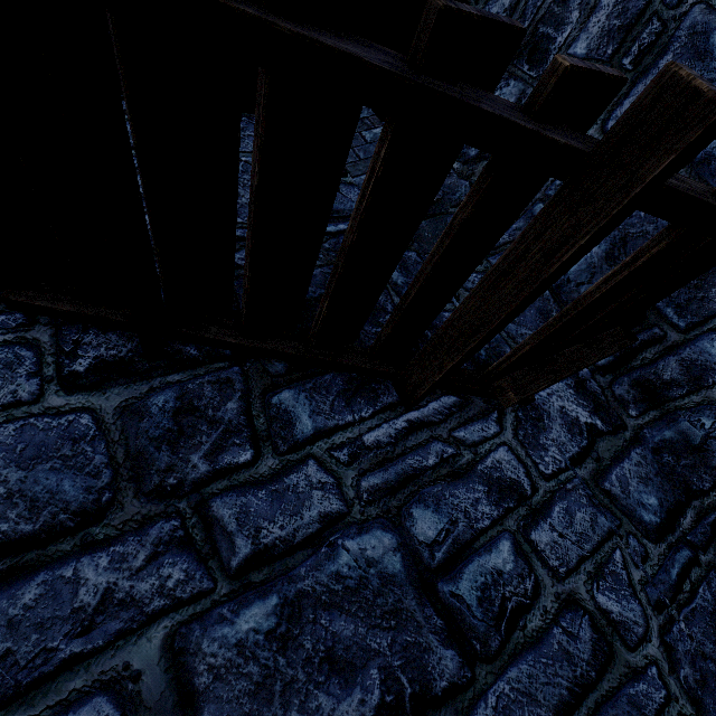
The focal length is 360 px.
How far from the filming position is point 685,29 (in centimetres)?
231

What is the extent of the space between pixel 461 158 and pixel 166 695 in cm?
461

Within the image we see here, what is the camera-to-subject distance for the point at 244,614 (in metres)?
1.50

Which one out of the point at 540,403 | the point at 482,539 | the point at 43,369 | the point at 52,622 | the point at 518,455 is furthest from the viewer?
the point at 540,403

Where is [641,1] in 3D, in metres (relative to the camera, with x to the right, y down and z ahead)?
(1.93, -2.43, 2.44)

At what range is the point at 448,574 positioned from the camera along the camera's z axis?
183 centimetres

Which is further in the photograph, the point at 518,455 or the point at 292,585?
the point at 518,455

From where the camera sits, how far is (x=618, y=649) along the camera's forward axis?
75.0 inches

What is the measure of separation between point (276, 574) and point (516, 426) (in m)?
1.76

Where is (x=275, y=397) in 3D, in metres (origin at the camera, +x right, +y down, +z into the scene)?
(-0.47, 0.22, 2.03)

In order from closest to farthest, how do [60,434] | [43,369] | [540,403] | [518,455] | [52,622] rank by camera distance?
[52,622]
[60,434]
[43,369]
[518,455]
[540,403]

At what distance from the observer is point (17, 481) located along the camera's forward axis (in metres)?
1.49

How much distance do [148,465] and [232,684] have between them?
3.09 feet

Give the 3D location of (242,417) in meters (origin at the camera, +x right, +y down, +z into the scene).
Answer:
(-0.62, 0.32, 1.91)

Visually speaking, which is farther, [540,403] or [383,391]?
[540,403]

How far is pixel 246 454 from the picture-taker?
1.82m

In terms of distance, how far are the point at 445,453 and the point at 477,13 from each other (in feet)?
6.40

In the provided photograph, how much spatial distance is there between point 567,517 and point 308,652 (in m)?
1.69

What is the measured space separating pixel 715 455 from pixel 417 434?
2363 millimetres

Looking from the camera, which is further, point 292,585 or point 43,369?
point 43,369

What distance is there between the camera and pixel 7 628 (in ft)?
4.17

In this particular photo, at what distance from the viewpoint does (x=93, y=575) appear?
4.63 feet

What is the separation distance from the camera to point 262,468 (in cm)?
181
